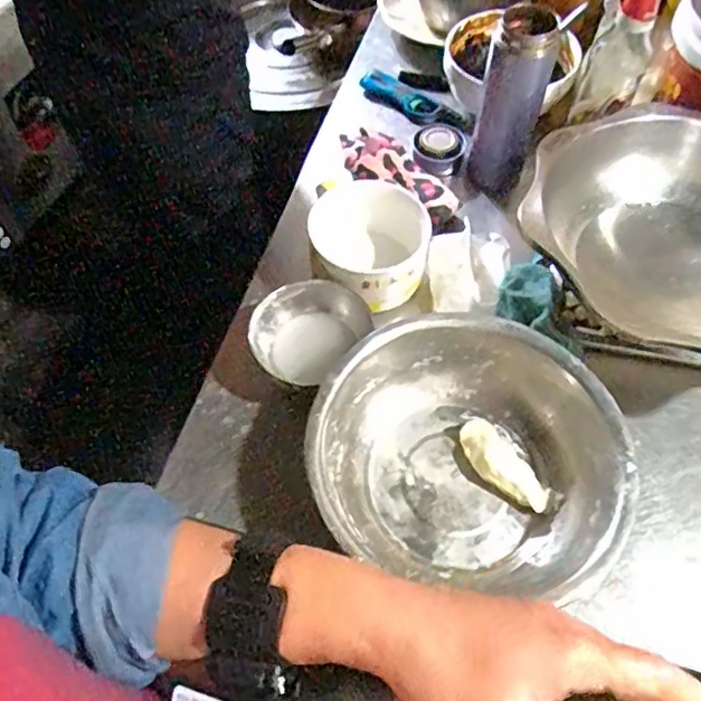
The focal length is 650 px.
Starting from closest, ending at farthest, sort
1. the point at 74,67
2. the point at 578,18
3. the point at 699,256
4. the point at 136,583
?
1. the point at 136,583
2. the point at 699,256
3. the point at 578,18
4. the point at 74,67

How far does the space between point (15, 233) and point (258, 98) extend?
1.896 ft

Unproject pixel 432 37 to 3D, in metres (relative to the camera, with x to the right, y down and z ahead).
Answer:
(0.125, -0.481, 0.987)

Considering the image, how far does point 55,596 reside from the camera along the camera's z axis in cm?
30.9

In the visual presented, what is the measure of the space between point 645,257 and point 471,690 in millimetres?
595

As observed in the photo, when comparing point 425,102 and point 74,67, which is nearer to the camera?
point 425,102

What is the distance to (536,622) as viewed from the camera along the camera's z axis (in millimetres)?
292

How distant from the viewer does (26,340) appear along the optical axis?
4.952ft

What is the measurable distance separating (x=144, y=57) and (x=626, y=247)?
0.94 meters

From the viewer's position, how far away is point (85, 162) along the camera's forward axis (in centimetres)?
130.3

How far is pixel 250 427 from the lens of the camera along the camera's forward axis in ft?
2.16

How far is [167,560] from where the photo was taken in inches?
12.58

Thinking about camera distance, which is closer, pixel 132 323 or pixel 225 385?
pixel 225 385

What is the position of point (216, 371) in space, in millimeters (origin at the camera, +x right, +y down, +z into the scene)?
(-143, 23, 690)

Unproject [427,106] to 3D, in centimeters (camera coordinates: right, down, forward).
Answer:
(11.0, -34.7, 91.7)

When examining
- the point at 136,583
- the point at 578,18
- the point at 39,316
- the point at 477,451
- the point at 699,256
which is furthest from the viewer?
the point at 39,316

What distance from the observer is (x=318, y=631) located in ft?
0.98

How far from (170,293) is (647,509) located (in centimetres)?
125.3

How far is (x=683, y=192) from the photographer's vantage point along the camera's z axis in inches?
29.64

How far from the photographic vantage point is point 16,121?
1199mm

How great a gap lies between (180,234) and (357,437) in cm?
104.0

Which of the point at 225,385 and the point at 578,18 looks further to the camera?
the point at 578,18

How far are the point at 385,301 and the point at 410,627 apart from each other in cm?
45.4
